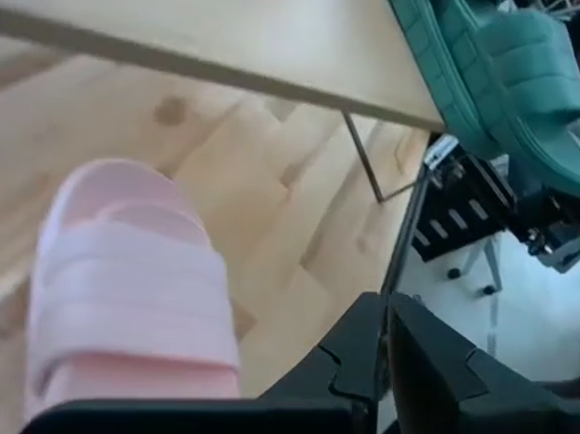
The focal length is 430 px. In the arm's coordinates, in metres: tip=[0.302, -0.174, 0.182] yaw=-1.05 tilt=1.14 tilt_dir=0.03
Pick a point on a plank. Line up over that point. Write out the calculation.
Plank: at (309, 49)
Spot straight below the gripper: (92, 423)
Offset right in the picture: about 0.006 m
Offset up in the picture: about 0.177 m
Picture right, in the arm's axes = (cos(yaw), sin(yaw)) = (cos(-1.05), sin(-1.05)) = (0.498, -0.867)
Picture up, in the arm's axes = (-sin(yaw), cos(yaw)) = (0.867, 0.498)
Move = offset right * picture right + offset up * picture up = 0.006 * (0.498, -0.867) + 0.177 * (0.867, 0.498) = (0.156, 0.083) m
New position = tip + move = (0.302, -0.174) + (0.156, 0.083) = (0.458, -0.091) m
Distance to move = sqrt(0.156^2 + 0.083^2) = 0.177 m
Lined up already (within 0.02 m)? 0.177 >= 0.02, so no
